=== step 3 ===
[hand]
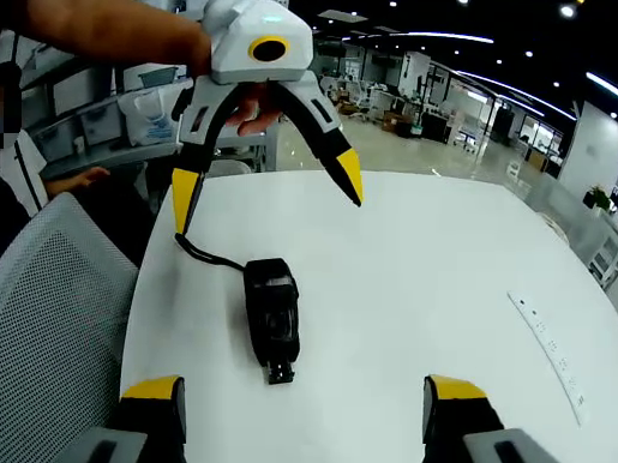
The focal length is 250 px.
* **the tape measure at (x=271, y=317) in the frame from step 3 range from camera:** 19.9 centimetres
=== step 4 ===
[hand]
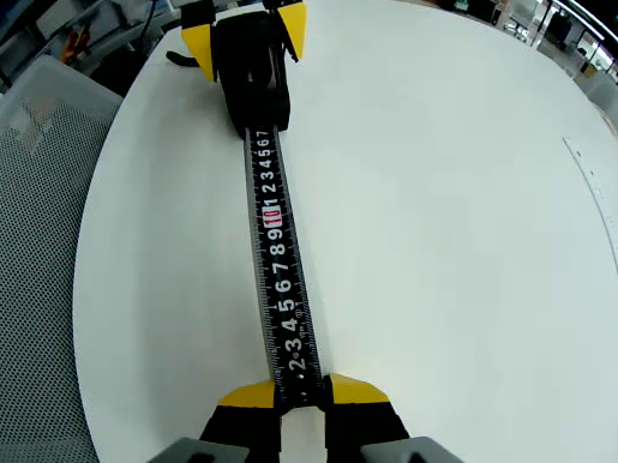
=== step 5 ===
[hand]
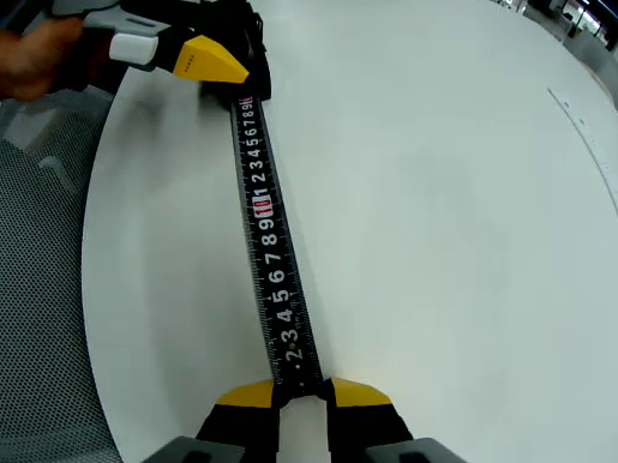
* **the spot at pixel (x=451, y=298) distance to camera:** 12.5 centimetres
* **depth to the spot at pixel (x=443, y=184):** 14.7 centimetres
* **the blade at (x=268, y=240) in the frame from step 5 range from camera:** 12.8 centimetres
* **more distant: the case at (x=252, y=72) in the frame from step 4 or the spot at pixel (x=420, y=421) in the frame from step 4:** The case at (x=252, y=72) in the frame from step 4
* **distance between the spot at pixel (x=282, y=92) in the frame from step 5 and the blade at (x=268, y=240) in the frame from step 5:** 13.1 centimetres
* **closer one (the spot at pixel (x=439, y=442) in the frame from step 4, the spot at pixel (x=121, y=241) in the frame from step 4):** The spot at pixel (x=439, y=442) in the frame from step 4
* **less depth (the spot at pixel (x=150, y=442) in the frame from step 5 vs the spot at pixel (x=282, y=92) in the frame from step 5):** The spot at pixel (x=150, y=442) in the frame from step 5
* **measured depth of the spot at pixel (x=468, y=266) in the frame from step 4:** 13.7 centimetres
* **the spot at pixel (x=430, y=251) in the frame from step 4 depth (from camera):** 14.2 centimetres
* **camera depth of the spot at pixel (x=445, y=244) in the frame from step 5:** 13.5 centimetres
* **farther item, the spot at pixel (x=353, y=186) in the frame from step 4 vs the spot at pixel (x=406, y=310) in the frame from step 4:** The spot at pixel (x=353, y=186) in the frame from step 4
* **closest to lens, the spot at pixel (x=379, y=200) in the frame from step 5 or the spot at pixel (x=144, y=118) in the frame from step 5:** The spot at pixel (x=379, y=200) in the frame from step 5
